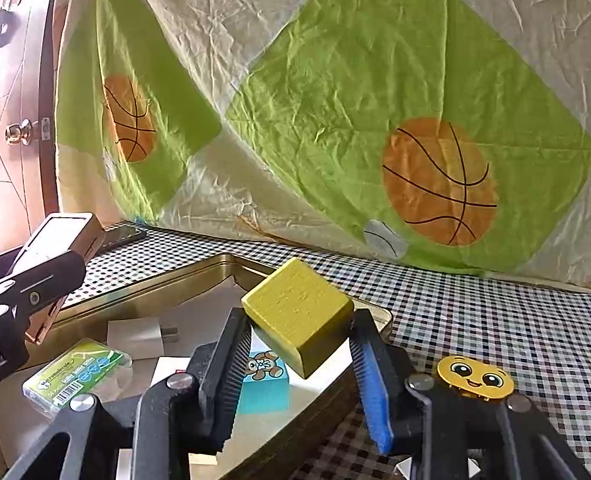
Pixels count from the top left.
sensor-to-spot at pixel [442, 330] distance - 0.309 metres
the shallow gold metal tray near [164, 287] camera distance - 0.300 metres
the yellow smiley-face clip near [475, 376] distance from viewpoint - 0.199 metres
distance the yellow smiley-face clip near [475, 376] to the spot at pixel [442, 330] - 0.112 metres
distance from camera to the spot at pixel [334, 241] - 0.485 metres
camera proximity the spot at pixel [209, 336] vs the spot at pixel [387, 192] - The spot at pixel [209, 336]
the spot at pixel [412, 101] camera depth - 0.362 metres
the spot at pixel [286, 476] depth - 0.158 metres
